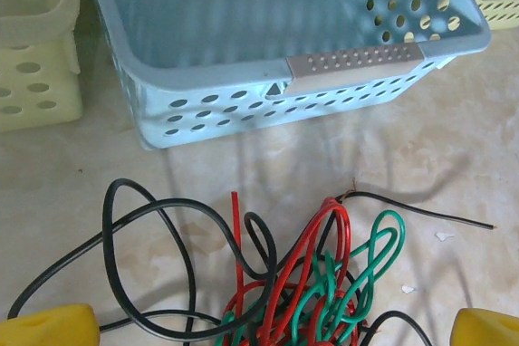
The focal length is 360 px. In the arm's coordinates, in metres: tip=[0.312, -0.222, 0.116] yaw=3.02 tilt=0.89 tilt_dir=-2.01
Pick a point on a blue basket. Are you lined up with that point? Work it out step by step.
Blue basket: at (221, 55)
Spot straight below the gripper: (202, 330)
Error right in the picture ≈ -0.002 m
Error up in the picture ≈ 0.172 m
Picture right, in the arm's axes = (cos(yaw), sin(yaw)) = (cos(3.02), sin(3.02)) = (-0.993, 0.121)
Picture up, in the arm's axes = (-sin(yaw), cos(yaw)) = (-0.121, -0.993)
Move = error right · picture right + error up · picture up = -0.002 · (-0.993, 0.121) + 0.172 · (-0.121, -0.993) = (-0.019, -0.171) m
Target = tip + move = (0.312, -0.222) + (-0.019, -0.171) = (0.293, -0.393) m
Length of the move = √((-0.019)² + (-0.171)²) = 0.172 m
Lined up (within 0.02 m)? 0.172 ≥ 0.02, so no
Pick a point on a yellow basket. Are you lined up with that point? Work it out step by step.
Yellow basket: at (28, 20)
Spot straight below the gripper: (202, 330)
Error right in the picture ≈ -0.081 m
Error up in the picture ≈ 0.095 m
Picture right, in the arm's axes = (cos(yaw), sin(yaw)) = (cos(3.02), sin(3.02)) = (-0.993, 0.121)
Picture up, in the arm's axes = (-sin(yaw), cos(yaw)) = (-0.121, -0.993)
Move = error right · picture right + error up · picture up = -0.081 · (-0.993, 0.121) + 0.095 · (-0.121, -0.993) = (0.069, -0.104) m
Target = tip + move = (0.312, -0.222) + (0.069, -0.104) = (0.381, -0.326) m
Length of the move = √(0.069² + (-0.104)²) = 0.125 m
Lined up (within 0.02 m)? 0.125 ≥ 0.02, so no
